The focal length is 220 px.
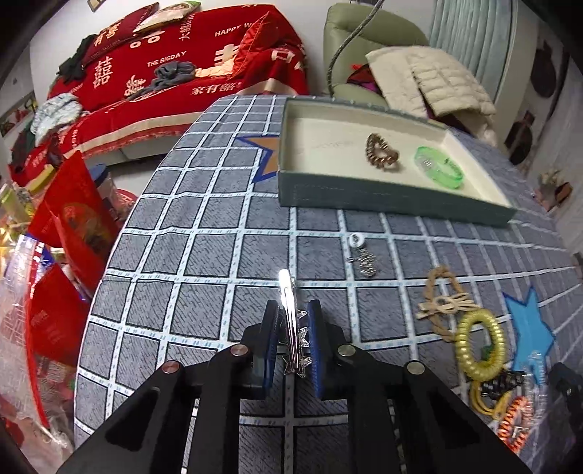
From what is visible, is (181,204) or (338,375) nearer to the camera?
(338,375)

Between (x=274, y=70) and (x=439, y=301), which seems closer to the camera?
(x=439, y=301)

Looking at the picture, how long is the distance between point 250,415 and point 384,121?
39.4 centimetres

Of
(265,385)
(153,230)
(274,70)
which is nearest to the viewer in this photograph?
(265,385)

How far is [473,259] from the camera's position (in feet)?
0.537

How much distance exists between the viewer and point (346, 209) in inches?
7.33

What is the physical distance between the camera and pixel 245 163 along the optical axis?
0.220 meters

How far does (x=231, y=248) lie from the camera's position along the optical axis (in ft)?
0.513

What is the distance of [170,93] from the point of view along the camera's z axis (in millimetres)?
747

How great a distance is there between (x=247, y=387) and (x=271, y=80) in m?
0.924

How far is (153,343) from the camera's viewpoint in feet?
0.363

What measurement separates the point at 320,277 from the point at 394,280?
2.13 inches

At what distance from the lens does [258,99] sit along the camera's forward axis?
358 mm

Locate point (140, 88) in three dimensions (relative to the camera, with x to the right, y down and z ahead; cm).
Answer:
(-103.0, -107.9, 94.2)

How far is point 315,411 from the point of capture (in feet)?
0.320

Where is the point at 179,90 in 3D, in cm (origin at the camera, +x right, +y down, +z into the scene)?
(-53.1, -73.6, 75.0)

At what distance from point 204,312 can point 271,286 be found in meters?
0.046

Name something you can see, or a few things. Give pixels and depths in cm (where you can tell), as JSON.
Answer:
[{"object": "grey tray", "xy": [382, 199], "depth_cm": 17.4}, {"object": "beige jacket", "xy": [429, 80], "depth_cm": 46.8}, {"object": "red-covered sofa", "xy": [175, 69]}, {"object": "green bracelet", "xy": [438, 168]}, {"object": "yellow coil band", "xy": [480, 345]}, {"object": "rope bracelet", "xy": [442, 303]}]
